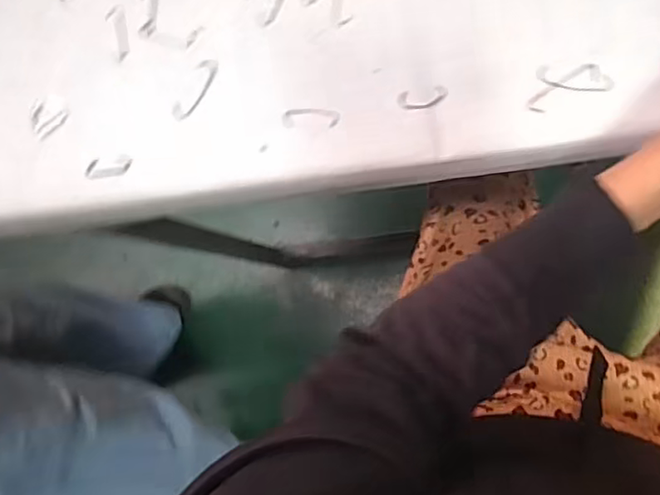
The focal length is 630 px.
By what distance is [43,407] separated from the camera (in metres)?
0.687

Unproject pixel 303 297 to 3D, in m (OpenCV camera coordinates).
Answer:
(-0.048, 0.103, 1.291)

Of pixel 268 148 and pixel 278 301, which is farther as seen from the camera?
pixel 278 301

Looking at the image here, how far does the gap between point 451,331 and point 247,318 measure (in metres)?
0.985

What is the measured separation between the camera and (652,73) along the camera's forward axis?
16.44 inches

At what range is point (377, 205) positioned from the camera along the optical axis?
51.79 inches

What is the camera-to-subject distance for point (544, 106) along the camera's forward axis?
1.425ft

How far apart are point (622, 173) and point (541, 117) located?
130mm

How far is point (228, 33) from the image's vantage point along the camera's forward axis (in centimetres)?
49.8

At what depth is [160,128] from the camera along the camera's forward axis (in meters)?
0.502

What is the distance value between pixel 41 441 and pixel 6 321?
0.791 ft

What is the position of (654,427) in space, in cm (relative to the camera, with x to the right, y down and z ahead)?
(24.8, 13.7, 45.6)

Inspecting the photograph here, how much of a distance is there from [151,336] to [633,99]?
0.983 meters

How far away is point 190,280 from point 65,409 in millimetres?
592

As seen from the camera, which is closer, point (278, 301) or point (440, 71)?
point (440, 71)

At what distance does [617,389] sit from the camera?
476 millimetres

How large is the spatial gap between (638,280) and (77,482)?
98.3cm

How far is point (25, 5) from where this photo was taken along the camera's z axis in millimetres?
537

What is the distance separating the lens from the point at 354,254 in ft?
4.293

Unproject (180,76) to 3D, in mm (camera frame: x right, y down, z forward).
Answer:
(-114, -134, 504)
